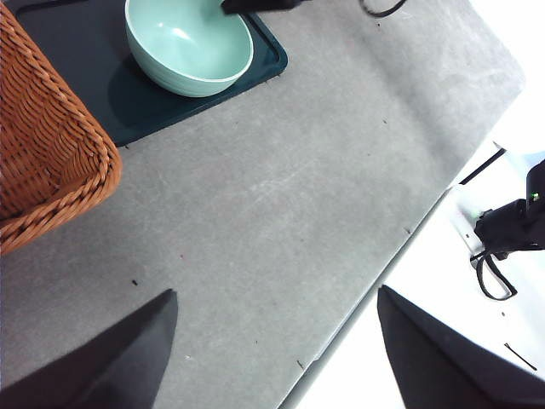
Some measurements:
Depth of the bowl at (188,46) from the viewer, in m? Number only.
0.423

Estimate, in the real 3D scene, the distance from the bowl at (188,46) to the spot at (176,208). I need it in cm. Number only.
19.1

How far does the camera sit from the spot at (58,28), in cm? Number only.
36.0

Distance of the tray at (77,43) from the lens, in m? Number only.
0.363

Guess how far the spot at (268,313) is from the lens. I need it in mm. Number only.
350

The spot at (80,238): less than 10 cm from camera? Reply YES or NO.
NO

